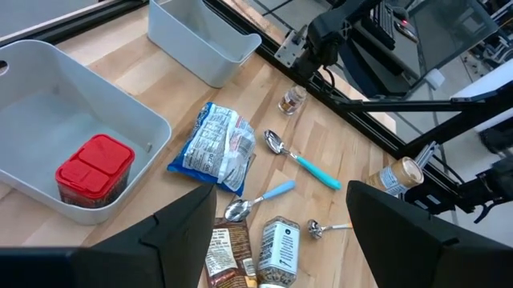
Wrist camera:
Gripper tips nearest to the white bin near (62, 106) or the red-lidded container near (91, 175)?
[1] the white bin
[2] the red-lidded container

[2] the red-lidded container

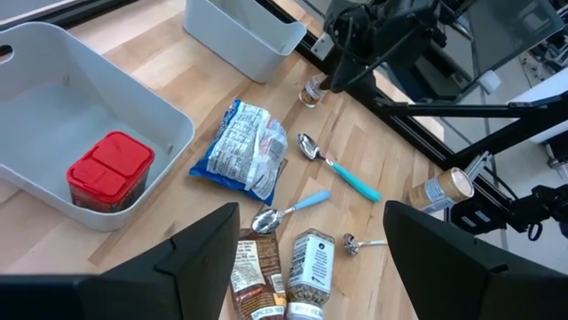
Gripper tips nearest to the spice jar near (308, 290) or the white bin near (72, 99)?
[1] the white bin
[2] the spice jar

[2] the spice jar

